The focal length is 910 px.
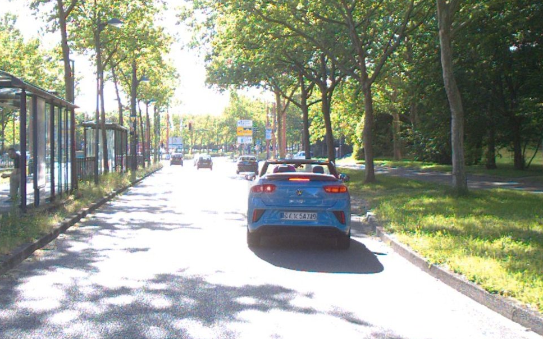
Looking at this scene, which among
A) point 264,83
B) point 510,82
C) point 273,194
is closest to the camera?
point 273,194

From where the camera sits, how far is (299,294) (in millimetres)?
10180

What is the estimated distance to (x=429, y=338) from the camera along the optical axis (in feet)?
26.0

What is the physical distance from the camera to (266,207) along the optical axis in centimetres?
1468

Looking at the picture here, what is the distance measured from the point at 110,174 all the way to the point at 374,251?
21.4 m

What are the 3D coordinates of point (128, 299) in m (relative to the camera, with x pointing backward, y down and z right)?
(-9.40, 1.30, -1.49)

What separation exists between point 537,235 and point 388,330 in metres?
8.31

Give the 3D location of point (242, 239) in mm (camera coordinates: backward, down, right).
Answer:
(-16686, 1233, -545)

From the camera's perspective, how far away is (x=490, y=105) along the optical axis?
5538 centimetres

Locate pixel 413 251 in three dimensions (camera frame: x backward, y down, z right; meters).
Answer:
(-14.28, 1.21, 2.18)

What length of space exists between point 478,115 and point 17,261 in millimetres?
46030

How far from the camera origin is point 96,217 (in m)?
20.9

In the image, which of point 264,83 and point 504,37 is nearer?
point 504,37

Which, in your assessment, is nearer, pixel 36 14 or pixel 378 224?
pixel 378 224

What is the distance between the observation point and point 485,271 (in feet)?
35.6

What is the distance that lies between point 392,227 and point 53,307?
395 inches

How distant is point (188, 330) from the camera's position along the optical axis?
784 centimetres

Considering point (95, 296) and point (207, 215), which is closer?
point (95, 296)

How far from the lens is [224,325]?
8.24 m

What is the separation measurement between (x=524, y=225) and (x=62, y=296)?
10432 mm

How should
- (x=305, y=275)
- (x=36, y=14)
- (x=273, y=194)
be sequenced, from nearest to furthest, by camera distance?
(x=305, y=275), (x=273, y=194), (x=36, y=14)

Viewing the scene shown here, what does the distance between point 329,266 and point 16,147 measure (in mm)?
10424

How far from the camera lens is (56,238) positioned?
15889 millimetres
